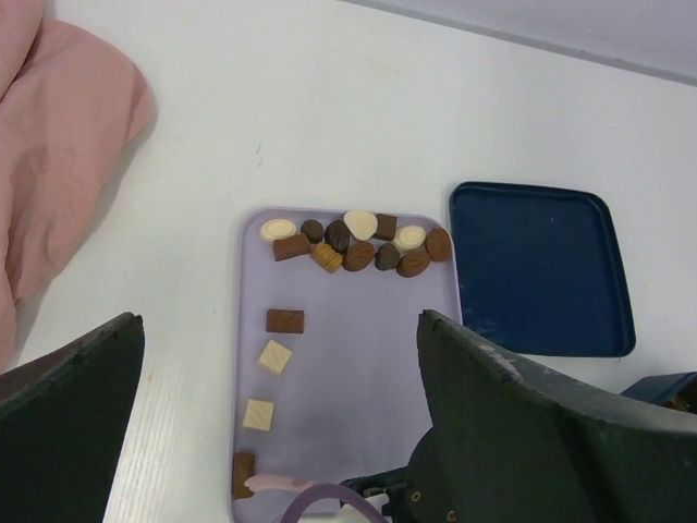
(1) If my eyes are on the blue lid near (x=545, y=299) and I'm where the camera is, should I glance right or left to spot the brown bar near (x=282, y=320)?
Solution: left
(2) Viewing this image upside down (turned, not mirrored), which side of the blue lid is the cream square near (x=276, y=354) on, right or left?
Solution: right
